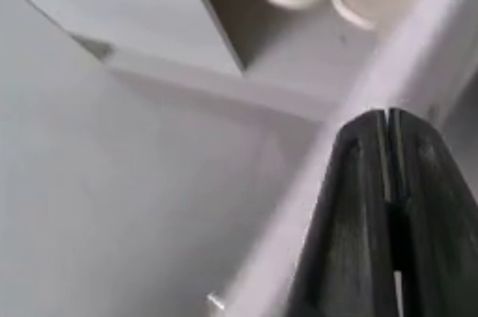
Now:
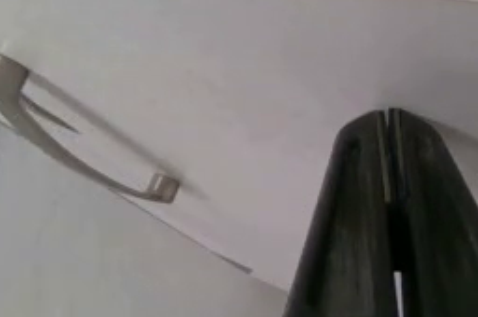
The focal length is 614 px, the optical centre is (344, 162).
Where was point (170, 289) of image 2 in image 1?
[19, 86]
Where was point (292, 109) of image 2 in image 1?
out of view
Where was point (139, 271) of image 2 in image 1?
out of view
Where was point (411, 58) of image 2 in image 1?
out of view
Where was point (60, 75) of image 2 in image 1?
out of view
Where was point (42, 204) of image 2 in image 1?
out of view
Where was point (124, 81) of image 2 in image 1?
out of view
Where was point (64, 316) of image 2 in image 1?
out of view
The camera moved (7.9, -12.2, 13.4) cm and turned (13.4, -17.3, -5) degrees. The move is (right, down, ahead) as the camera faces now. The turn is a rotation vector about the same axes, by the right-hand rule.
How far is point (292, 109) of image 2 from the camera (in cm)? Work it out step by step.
Match in image 1: out of view, so can't triangulate
Depth ~ 16.0 cm
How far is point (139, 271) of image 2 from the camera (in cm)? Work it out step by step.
Match in image 1: out of view, so can't triangulate
Depth ~ 109.2 cm
